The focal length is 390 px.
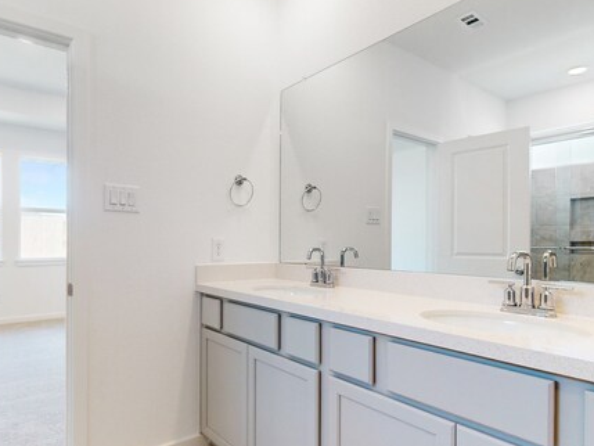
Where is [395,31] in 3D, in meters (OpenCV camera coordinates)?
(0.43, -0.86, 1.87)

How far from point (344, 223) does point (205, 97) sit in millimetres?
1000

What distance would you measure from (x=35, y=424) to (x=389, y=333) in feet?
7.32

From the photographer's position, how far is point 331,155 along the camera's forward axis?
86.4 inches

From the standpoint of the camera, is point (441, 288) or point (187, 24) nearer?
point (441, 288)

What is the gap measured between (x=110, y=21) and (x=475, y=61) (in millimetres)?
1578

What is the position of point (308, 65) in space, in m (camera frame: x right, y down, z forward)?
(0.05, -0.89, 2.28)

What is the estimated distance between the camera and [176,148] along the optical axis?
76.5 inches

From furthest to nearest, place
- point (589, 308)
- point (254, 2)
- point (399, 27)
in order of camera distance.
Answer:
point (254, 2) > point (399, 27) > point (589, 308)

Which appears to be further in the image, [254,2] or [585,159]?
[254,2]

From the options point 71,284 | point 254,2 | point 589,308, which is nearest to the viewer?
point 589,308

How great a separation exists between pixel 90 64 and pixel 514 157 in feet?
5.73

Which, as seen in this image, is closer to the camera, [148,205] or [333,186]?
[148,205]

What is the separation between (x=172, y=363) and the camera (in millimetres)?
1887

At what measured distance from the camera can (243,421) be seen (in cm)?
168

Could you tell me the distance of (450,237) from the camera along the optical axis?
5.43 ft

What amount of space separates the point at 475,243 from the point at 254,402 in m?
1.10

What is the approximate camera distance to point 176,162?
6.36 feet

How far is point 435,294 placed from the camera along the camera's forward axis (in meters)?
1.62

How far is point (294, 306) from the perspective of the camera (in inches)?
56.0

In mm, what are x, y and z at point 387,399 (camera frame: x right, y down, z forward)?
(253, 513, 1143)

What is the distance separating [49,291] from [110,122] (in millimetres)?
4171

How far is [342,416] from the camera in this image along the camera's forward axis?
1261 mm
